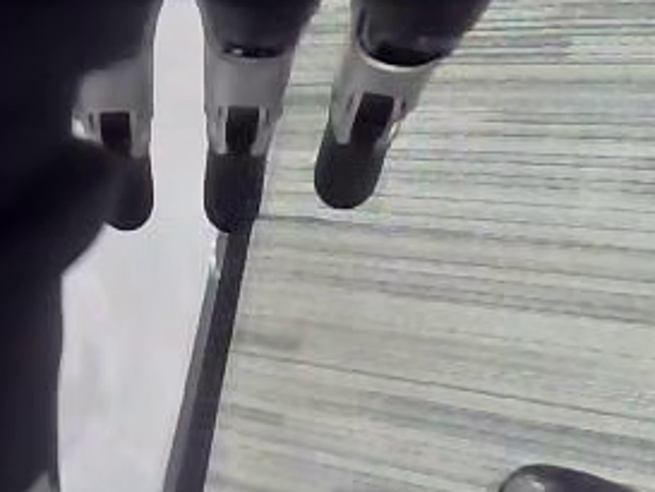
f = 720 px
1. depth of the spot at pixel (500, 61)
It's about 72.9 cm away.
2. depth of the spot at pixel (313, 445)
It's about 65.4 cm away.
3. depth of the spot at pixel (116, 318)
It's about 54.2 cm away.
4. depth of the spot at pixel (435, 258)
It's about 68.3 cm away.
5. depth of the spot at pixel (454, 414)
It's about 63.2 cm away.
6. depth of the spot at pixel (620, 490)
It's about 57.8 cm away.
